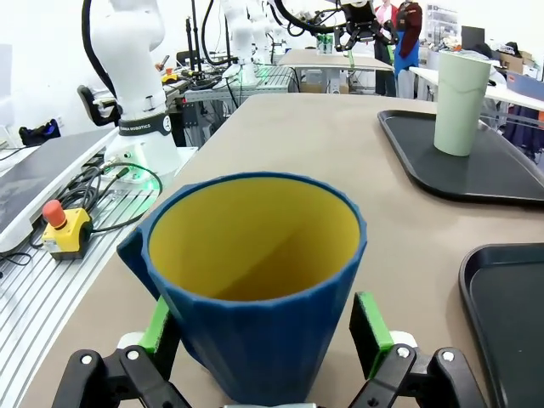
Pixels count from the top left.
Could you check which is nearer to the camera, the spot at (342, 138) or the spot at (509, 61)? spot at (342, 138)
what depth is the spot at (499, 42) at
Give it in centimeters. Roughly is fine. Just the number. 296
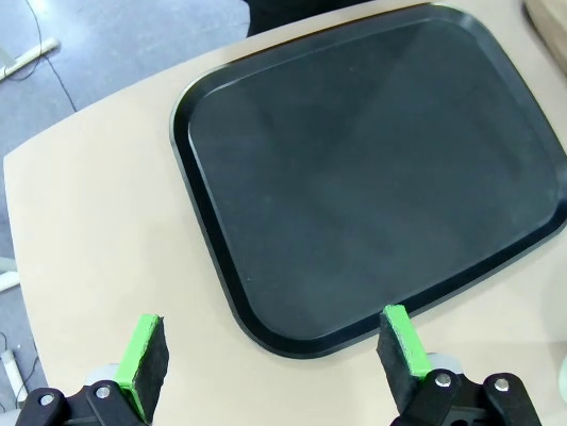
Could you check which is nearer to the camera, the spot at (277, 261) or the spot at (250, 44)? spot at (277, 261)
what depth is the spot at (455, 354) at
Give it in centimeters. Roughly is fine. Just the number. 28
